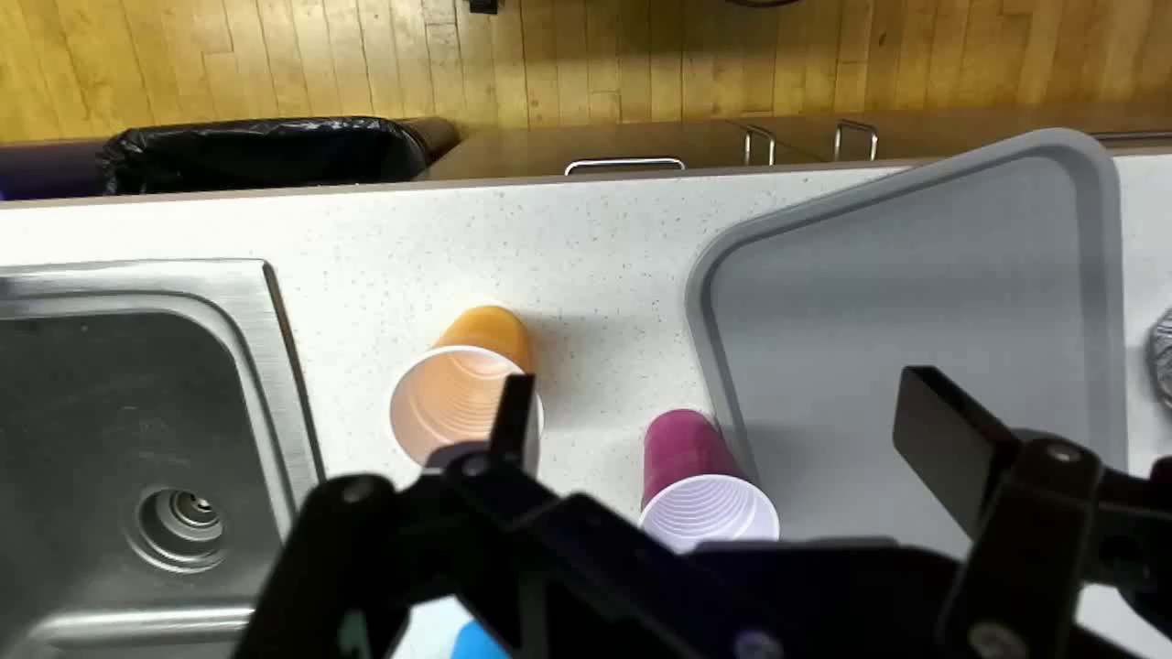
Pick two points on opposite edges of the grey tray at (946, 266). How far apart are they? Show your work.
Actual size ≈ 30.4 cm
Opposite edges: (721, 427), (1121, 304)
Size in pixels = sqrt((1121 - 721)^2 + (427 - 304)^2) = 418 px
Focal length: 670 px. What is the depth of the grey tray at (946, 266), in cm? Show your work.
Depth = focal length * actual size / size in pixels = 670 * 30.4 / 418 = 48.7 cm
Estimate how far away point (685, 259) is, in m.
0.48
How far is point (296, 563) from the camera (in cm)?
9.0
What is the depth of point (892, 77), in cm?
126.4
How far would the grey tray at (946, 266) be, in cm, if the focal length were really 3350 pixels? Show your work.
Depth = focal length * actual size / size in pixels = 3350 * 30.4 / 418 = 243.6 cm
